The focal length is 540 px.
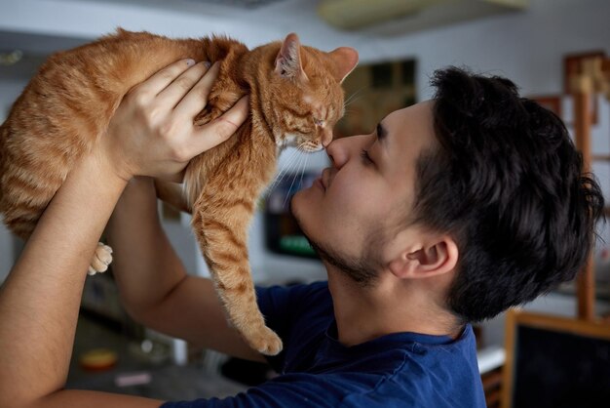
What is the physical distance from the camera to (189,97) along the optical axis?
0.99 metres

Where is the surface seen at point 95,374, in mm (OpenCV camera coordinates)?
(-1159, 943, 2984)

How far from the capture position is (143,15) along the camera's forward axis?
3.52 m

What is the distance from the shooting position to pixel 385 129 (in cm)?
91

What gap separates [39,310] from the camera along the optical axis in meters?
0.80

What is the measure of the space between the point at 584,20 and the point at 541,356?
1.86 m

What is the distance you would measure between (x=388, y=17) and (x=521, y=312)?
1845mm

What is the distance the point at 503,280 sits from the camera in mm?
863

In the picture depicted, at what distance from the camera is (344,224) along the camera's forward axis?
0.90m

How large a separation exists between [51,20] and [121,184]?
271 centimetres

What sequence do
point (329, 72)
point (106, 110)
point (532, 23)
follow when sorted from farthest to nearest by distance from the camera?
point (532, 23)
point (329, 72)
point (106, 110)

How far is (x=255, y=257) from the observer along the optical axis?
5.00 m

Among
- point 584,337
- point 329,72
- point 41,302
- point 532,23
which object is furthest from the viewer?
point 532,23

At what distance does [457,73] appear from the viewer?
2.99 ft

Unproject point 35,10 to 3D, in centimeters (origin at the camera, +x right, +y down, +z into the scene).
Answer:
(-156, -112, 311)

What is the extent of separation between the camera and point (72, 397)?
765 millimetres

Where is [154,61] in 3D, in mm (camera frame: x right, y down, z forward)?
(-301, -283, 1075)

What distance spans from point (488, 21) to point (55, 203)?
319 centimetres

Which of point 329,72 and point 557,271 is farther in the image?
point 329,72

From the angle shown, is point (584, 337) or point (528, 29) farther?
point (528, 29)

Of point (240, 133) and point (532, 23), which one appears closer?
point (240, 133)

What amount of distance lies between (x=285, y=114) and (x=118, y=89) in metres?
0.37

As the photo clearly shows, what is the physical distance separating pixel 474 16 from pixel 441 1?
508 millimetres
